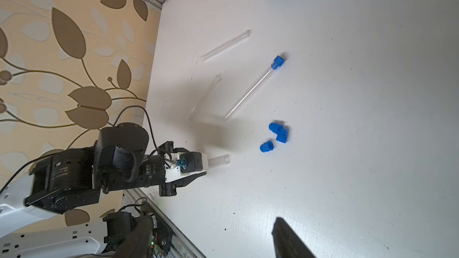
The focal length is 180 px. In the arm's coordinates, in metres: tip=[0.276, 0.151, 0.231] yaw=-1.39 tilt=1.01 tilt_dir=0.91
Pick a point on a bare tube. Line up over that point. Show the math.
Bare tube: at (204, 97)
Spot straight below the gripper: (330, 193)
Offset right in the picture ≈ -0.254 m
Offset up in the picture ≈ 0.195 m
Picture right, in the arm's axes = (cos(yaw), sin(yaw)) = (cos(-1.39), sin(-1.39)) = (0.180, -0.984)
Picture up, in the arm's axes = (-sin(yaw), cos(yaw)) = (0.984, 0.180)
Move = offset right × picture right + offset up × picture up = -0.254 × (0.180, -0.984) + 0.195 × (0.984, 0.180) = (0.146, 0.285) m
New position = tip + move = (0.276, 0.151) + (0.146, 0.285) = (0.422, 0.436) m
Distance to move = √(0.146² + 0.285²) = 0.320 m
Lined up to begin with (within 0.02 m)? 0.320 ≥ 0.02, so no
